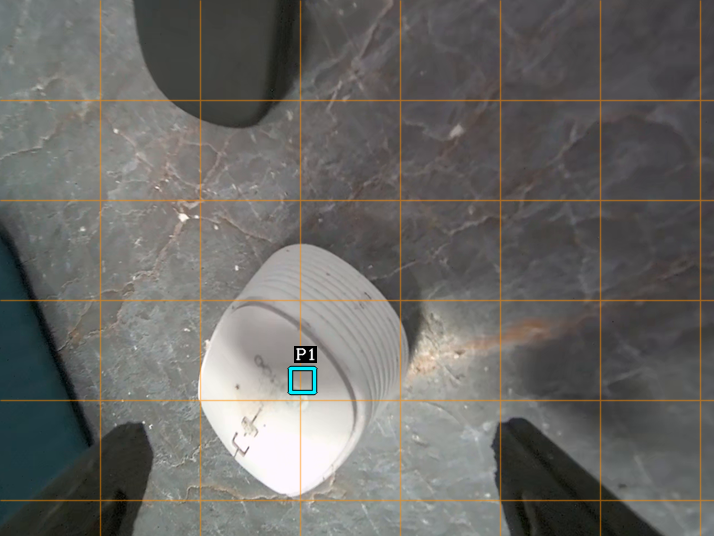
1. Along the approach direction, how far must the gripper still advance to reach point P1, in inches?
0.6 inches more.
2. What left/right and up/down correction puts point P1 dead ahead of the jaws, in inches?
0.2 inches to the left and 0.3 inches up.
